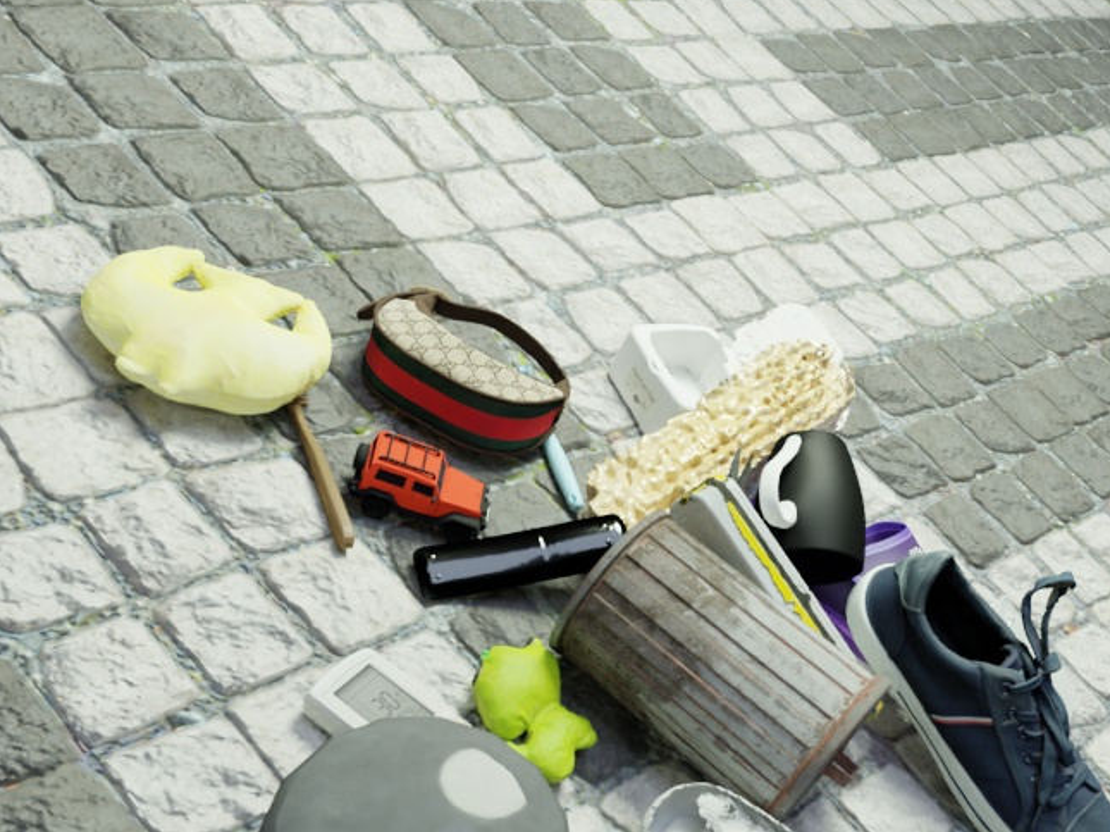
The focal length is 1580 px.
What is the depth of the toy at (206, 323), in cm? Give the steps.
Opposite edges: (85, 287), (315, 385)
True size parallel to the image plane ≈ 17.3 cm
Size in pixels = √((315 − 85)² + (385 − 287)²) = 250 px
Distance from the camera = focal length × true size ÷ size in pixels = 1580 × 17.3 ÷ 250 = 109.3 cm
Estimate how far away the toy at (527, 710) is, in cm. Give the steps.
Opposite edges: (495, 645), (564, 779)
True size parallel to the image plane ≈ 9.7 cm
Size in pixels = √((564 − 495)² + (779 − 645)²) = 151 px
Distance from the camera = focal length × true size ÷ size in pixels = 1580 × 9.7 ÷ 151 = 101.5 cm
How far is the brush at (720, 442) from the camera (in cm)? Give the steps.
Opposite edges: (588, 499), (848, 366)
True size parallel to the image plane ≈ 22.6 cm
Size in pixels = √((848 − 588)² + (499 − 366)²) = 292 px
Distance from the camera = focal length × true size ÷ size in pixels = 1580 × 22.6 ÷ 292 = 122.3 cm
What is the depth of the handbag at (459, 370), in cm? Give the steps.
Opposite edges: (356, 312), (561, 415)
True size parallel to the image plane ≈ 17.5 cm
Size in pixels = √((561 − 356)² + (415 − 312)²) = 229 px
Distance from the camera = focal length × true size ÷ size in pixels = 1580 × 17.5 ÷ 229 = 120.7 cm
